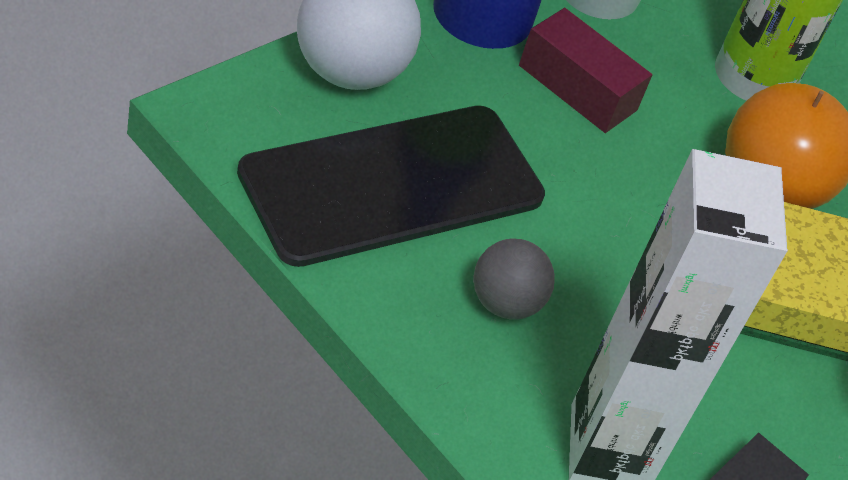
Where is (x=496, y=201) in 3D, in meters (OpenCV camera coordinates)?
(0.038, -0.020, 0.845)

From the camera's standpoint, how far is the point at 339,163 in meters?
0.840

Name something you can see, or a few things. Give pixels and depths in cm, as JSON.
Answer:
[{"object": "phone", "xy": [388, 184], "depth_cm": 83.7}, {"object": "box", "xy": [678, 316], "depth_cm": 65.3}]

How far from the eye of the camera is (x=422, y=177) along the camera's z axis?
845mm

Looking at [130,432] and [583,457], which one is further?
[130,432]

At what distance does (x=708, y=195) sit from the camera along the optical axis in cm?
62.7

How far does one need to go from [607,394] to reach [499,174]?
0.186 meters

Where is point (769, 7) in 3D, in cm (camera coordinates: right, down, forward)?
(19.1, -12.9, 90.0)

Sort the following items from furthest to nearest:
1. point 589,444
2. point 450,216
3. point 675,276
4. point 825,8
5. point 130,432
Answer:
point 130,432 → point 825,8 → point 450,216 → point 589,444 → point 675,276

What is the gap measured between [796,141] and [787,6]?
9.0 centimetres

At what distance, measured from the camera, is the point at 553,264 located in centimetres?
83.6

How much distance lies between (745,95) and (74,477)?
2.822 feet

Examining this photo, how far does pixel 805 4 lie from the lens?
888mm

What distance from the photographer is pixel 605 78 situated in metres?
0.888

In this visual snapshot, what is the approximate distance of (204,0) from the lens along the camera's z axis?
2.012 m

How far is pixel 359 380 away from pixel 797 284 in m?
0.226

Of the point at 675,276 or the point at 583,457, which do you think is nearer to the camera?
the point at 675,276

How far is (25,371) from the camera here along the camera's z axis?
1618 mm
